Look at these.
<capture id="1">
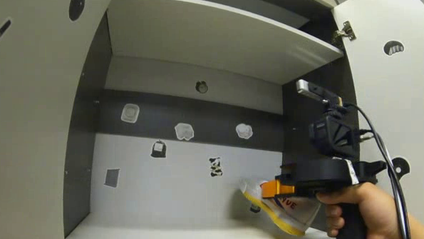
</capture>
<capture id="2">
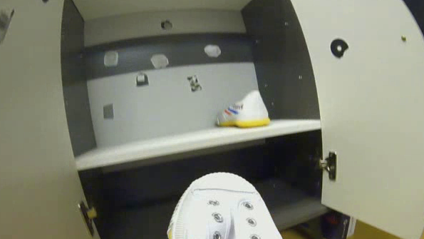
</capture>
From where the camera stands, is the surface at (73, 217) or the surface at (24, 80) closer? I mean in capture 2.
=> the surface at (24, 80)
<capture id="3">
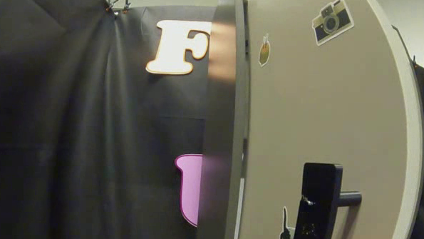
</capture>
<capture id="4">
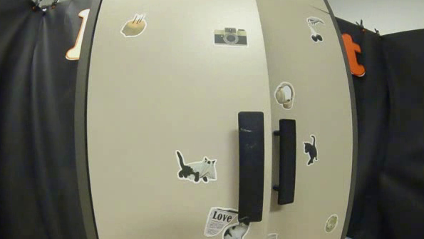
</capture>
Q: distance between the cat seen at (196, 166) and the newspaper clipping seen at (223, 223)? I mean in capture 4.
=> 84 millimetres
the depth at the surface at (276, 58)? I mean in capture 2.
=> 551 millimetres
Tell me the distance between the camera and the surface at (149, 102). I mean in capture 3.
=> 788 millimetres
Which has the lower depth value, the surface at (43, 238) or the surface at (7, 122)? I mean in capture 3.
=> the surface at (7, 122)
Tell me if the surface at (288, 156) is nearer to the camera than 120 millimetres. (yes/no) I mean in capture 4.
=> no
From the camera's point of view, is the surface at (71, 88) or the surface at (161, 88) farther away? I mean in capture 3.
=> the surface at (161, 88)
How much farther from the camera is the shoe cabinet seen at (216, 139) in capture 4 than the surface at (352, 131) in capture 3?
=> 84 millimetres
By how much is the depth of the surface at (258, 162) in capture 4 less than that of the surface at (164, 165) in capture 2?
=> 334 millimetres
